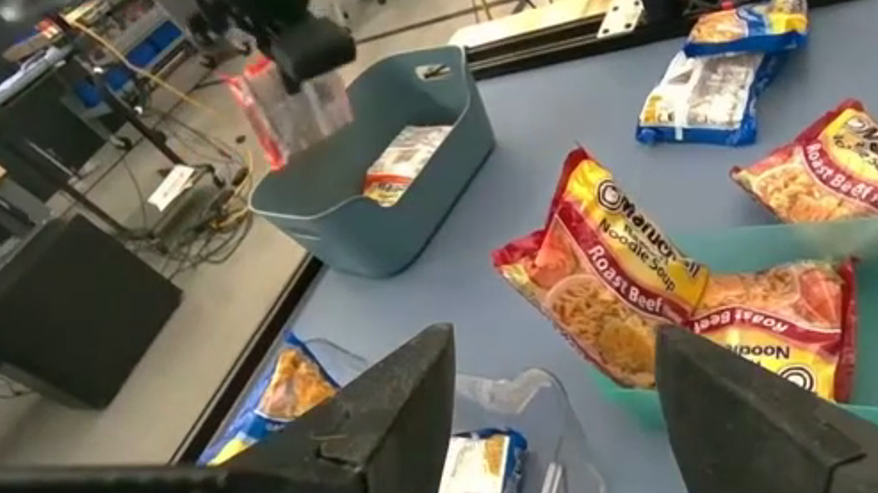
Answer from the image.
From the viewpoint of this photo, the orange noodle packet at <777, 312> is 14 inches away.
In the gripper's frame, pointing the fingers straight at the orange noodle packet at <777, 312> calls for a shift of 6 inches to the right and 4 inches down.
